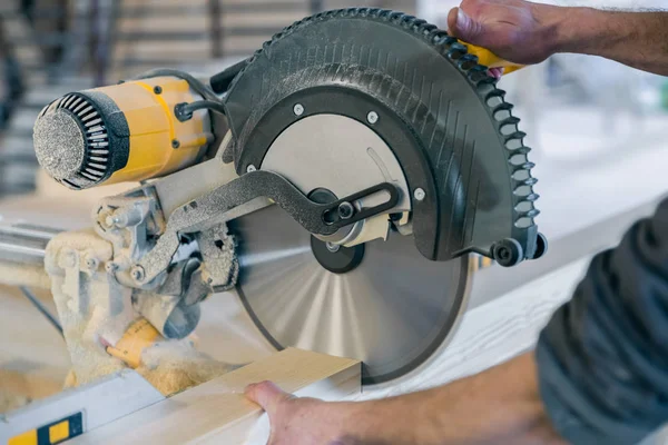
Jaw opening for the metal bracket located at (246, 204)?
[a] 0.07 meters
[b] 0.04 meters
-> [b]
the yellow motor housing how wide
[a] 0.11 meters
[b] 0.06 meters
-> [a]
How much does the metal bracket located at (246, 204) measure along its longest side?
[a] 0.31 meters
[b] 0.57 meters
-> [a]
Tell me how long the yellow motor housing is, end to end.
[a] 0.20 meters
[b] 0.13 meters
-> [a]
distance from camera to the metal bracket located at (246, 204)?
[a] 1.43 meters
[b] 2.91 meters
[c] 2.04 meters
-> [a]
